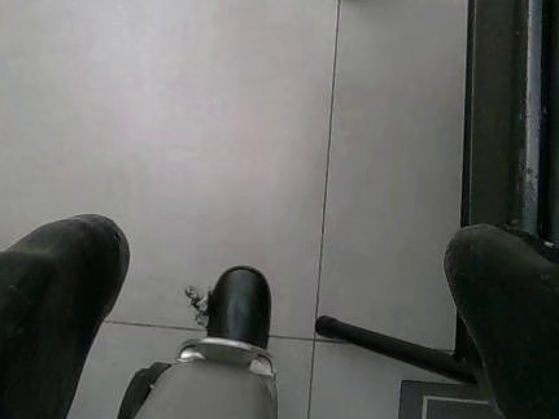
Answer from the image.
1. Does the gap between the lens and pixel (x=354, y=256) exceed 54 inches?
No.
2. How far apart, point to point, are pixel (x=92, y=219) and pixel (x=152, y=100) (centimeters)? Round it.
About 55 centimeters.
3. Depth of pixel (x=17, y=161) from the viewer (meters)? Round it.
About 0.61 meters.
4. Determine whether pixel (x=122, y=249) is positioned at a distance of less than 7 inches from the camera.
Yes.
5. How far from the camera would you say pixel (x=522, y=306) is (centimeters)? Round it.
About 8 centimeters.
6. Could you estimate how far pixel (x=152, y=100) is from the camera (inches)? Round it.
About 25 inches.
